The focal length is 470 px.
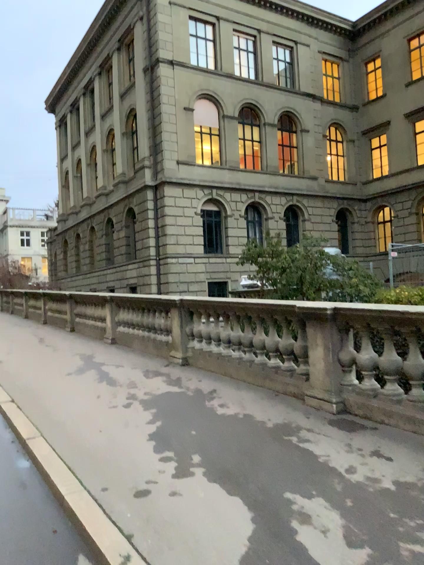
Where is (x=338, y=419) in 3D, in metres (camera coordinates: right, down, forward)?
(1.17, 1.32, 4.34)

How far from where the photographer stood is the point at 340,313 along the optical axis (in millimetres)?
4609

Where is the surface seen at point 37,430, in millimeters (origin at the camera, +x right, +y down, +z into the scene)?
(-1667, 1481, 4523)

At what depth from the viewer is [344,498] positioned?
290cm

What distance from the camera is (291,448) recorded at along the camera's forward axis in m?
3.73

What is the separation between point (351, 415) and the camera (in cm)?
441

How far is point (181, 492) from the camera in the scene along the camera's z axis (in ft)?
10.2

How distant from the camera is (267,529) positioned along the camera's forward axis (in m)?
2.62

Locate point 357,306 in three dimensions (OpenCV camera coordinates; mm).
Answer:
(1373, 285, 4406)

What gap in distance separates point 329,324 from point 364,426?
3.38ft

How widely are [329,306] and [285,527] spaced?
7.94 ft

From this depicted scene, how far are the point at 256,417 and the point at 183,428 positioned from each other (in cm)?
72

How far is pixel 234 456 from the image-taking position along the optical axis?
362 centimetres

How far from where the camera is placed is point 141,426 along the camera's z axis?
14.5 ft

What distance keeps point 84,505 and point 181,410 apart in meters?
1.90

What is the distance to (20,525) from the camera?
2.92 meters
